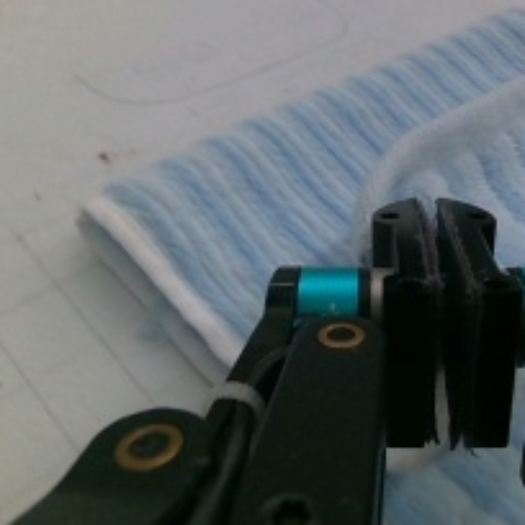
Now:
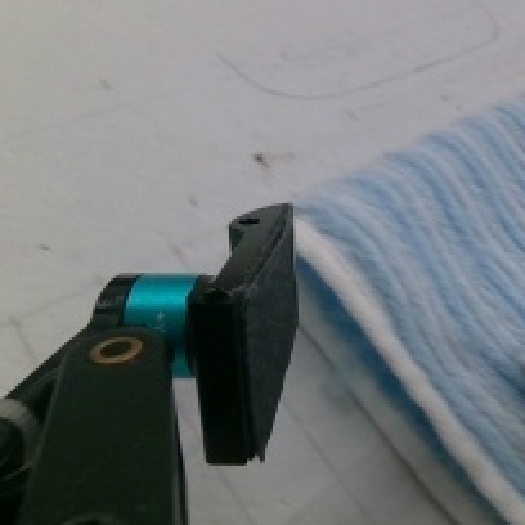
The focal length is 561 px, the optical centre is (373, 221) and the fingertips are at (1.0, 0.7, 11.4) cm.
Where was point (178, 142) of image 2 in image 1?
[28, 150]
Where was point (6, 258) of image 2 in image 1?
out of view
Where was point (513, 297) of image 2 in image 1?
[309, 241]
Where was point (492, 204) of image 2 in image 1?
[296, 169]
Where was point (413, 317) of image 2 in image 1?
[198, 261]
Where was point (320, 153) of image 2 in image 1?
[161, 146]
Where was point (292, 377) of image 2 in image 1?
[115, 323]
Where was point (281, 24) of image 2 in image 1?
[136, 42]
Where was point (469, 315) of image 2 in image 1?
[263, 256]
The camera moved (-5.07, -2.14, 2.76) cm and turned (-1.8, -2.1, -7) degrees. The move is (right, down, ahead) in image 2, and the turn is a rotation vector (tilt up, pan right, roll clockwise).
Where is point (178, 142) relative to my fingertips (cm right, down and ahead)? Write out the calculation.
Same point in image 1: (28, 150)
Lens distortion: small
Without the rotation = (28, 150) rotated by (1.8, 2.1, 7) degrees = (66, 94)
Shift in x = 66 - 178 = -112 px
Pixels from centre = 66 - 373 = -307 px
Depth = (focal length * move right - pixels from centre * move ahead) / shift = (561 * (-5.07) - (-307) * 2.76) / (-112) = (-2844.27 - (-847.32)) / (-112) = -1996.95 / (-112) = 17.8 cm
Right of the camera = (x - centre x) * depth / focal length = (178 - 373) * 17.8 / 561 = -6.2 cm
Down from the camera = (y - centre y) * depth / focal length = (142 - 221) * 17.8 / 561 = -2.5 cm
From the fingertips = (right, down, depth) - fingertips = (-6.2, -2.5, 17.8) - (1.0, 0.7, 11.4) = (-7.2, -3.2, 6.4) cm
Between the fingers? no
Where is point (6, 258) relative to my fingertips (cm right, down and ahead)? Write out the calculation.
Same point in image 1: out of view, so can't triangulate
Estimated depth: about 13.4 cm
Right of the camera = (x - centre x) * depth / focal length = (6 - 373) * 13.4 / 561 = -8.8 cm
Down from the camera = (y - centre y) * depth / focal length = (258 - 221) * 13.4 / 561 = 0.9 cm
From the fingertips = (right, down, depth) - fingertips = (-8.8, 0.9, 13.4) - (1.0, 0.7, 11.4) = (-9.8, 0.2, 2.0) cm
Between the fingers? no
